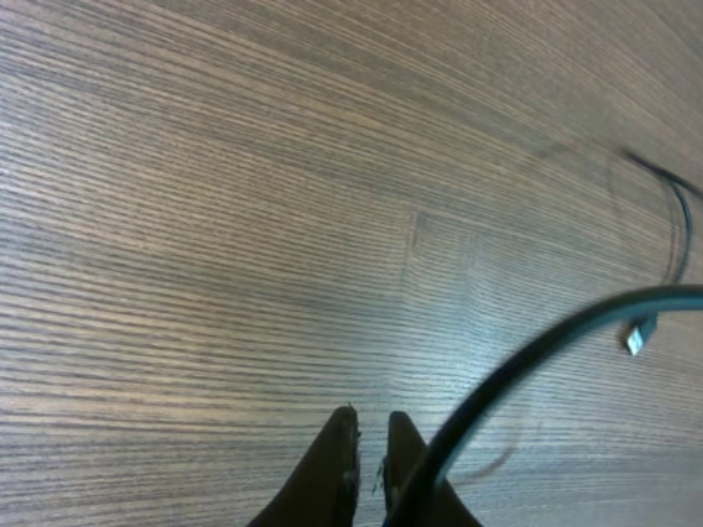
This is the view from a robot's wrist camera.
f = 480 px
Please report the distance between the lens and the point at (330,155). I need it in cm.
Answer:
Around 19.1 cm
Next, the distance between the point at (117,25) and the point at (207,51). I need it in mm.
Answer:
Around 28 mm
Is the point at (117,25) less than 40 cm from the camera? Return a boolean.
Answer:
True
